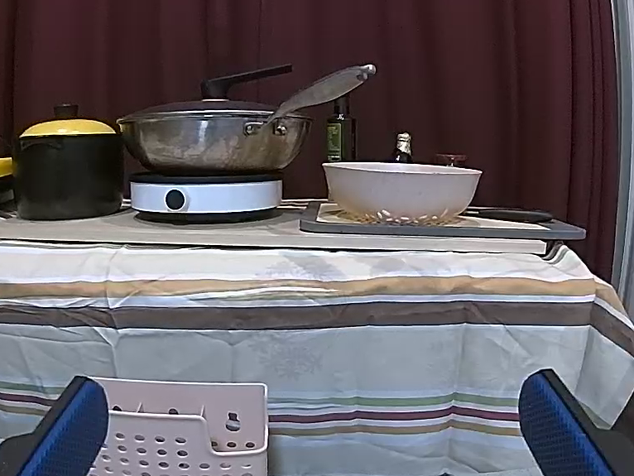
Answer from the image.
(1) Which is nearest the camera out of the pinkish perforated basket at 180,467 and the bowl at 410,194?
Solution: The pinkish perforated basket.
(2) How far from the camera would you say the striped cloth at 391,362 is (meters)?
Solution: 0.605m.
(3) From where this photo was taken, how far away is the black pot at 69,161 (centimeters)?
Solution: 77.3cm.
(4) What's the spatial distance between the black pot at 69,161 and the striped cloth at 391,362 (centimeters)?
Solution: 60.0cm.
